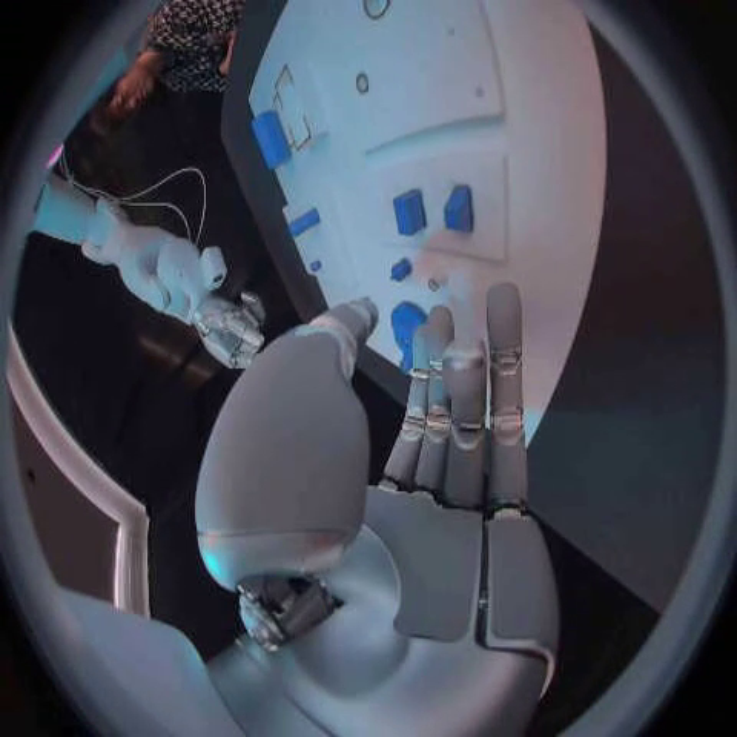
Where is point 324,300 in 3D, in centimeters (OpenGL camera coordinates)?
(-9.5, 11.2, -41.2)

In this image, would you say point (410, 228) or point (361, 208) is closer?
point (410, 228)

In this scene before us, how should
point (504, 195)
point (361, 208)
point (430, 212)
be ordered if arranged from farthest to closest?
point (361, 208) > point (430, 212) > point (504, 195)

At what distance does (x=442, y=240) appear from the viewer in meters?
0.13

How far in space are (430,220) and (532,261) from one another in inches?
2.79

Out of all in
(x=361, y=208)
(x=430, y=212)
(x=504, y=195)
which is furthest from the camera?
(x=361, y=208)

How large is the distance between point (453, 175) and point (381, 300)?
16.3 centimetres

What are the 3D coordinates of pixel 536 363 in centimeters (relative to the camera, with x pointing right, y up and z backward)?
(12.2, 0.3, -12.6)

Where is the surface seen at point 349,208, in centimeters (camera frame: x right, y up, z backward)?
(-2.2, 13.0, -18.7)

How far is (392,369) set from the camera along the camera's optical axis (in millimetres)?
365

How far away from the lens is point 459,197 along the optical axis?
96 millimetres

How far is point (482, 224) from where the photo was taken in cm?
10.3

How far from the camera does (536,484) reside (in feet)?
0.62

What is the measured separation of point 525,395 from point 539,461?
0.08 meters

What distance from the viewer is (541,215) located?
75 mm

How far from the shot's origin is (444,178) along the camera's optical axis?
4.07 inches

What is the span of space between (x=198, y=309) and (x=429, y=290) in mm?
342

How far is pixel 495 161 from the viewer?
7.7cm

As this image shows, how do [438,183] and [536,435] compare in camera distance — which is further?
[536,435]

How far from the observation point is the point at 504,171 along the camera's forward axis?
0.252 feet

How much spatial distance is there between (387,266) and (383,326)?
0.09m

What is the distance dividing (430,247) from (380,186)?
0.06 meters

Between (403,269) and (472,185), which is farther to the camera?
(403,269)
